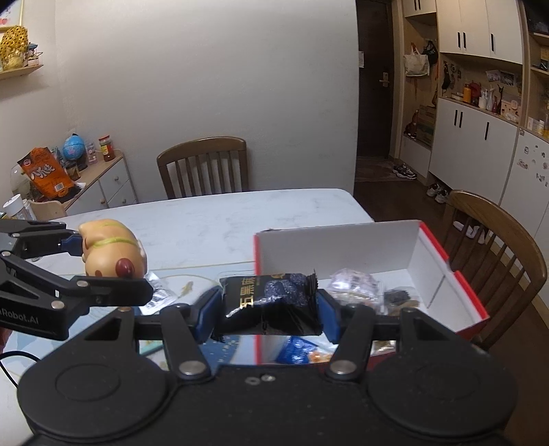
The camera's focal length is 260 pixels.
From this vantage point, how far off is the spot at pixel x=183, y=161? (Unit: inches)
47.9 in
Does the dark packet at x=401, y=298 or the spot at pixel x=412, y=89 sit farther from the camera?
The spot at pixel x=412, y=89
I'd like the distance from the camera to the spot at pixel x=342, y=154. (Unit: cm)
131.9 cm
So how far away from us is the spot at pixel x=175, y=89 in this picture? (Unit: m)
1.047 m
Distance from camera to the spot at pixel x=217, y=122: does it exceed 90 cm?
Yes
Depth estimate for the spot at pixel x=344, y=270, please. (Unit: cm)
36.7 cm
